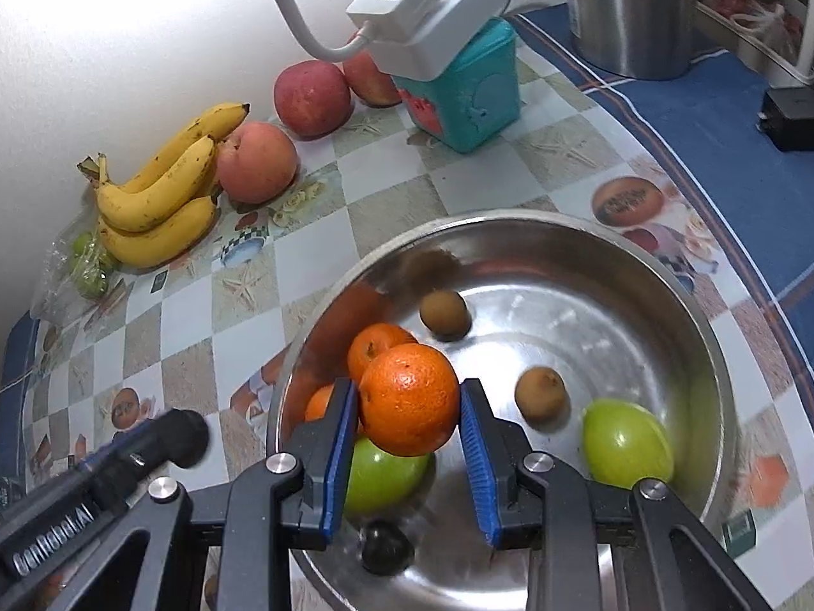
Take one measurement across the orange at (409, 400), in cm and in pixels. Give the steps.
True size ≈ 3.5 cm
Endpoints: (408, 344), (411, 456)
Size in the image = √((411 − 408)² + (456 − 344)²) = 112 px
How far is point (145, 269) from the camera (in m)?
0.370
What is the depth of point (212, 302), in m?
0.299
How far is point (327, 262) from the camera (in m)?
0.278
